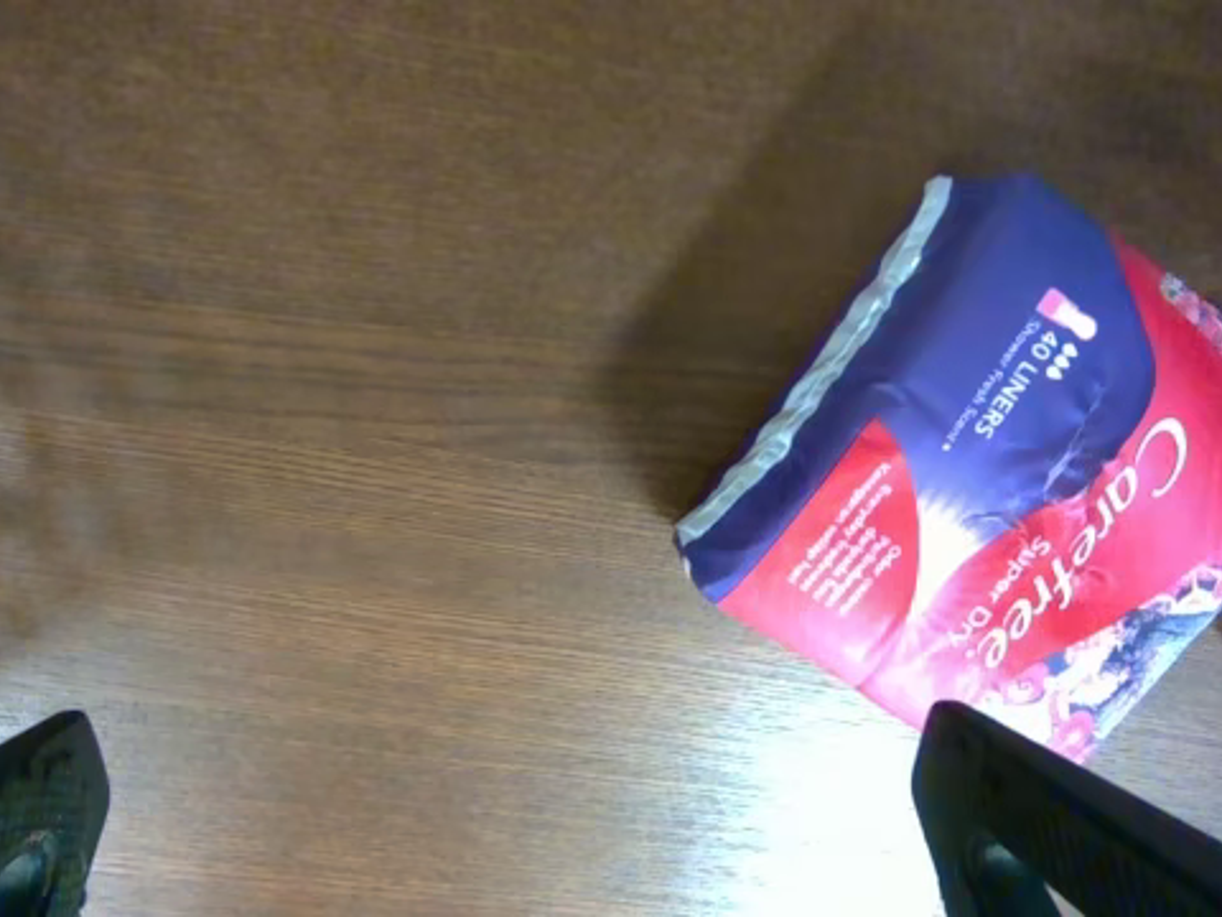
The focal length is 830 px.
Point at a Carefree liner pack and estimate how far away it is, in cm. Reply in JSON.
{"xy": [1024, 485], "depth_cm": 20.7}
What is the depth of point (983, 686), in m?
0.220
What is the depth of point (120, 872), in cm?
29.4
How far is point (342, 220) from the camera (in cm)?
24.4
